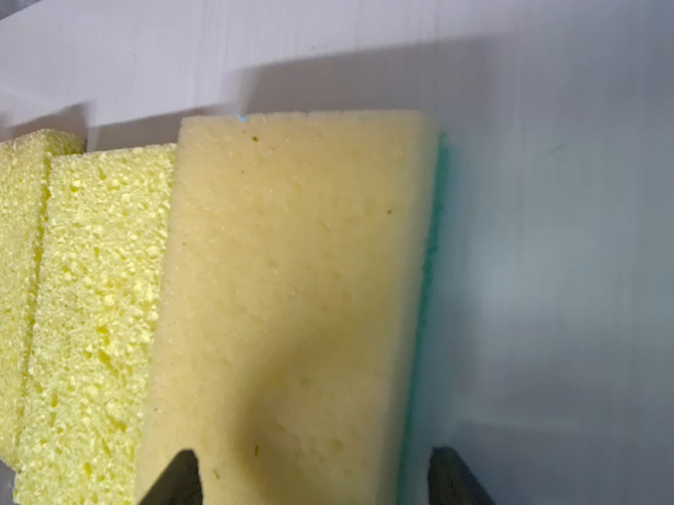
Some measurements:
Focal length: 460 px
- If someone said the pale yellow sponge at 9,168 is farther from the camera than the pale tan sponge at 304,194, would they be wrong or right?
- right
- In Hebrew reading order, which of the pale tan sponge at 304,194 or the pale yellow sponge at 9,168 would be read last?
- the pale yellow sponge
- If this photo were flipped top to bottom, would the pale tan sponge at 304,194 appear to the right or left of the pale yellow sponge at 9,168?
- right
